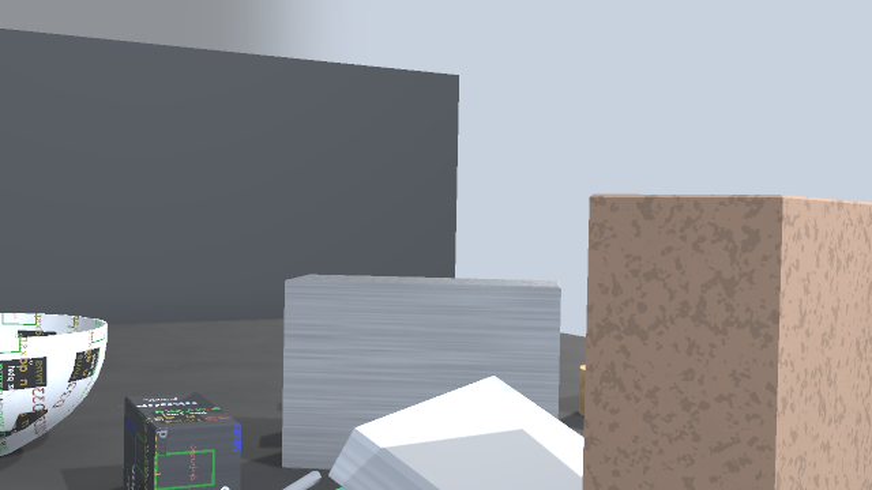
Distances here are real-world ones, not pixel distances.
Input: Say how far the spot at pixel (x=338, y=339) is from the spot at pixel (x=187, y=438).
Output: approx. 13 centimeters
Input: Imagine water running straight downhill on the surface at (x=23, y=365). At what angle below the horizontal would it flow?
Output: approx. 82 degrees
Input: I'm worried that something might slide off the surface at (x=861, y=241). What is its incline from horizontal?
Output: approx. 90 degrees
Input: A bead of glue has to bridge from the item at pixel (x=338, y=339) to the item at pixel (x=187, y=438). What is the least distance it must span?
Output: approx. 5 centimeters
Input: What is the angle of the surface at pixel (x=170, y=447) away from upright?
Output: approx. 0 degrees
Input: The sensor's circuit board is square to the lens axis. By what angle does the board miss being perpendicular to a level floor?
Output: approx. 1 degree
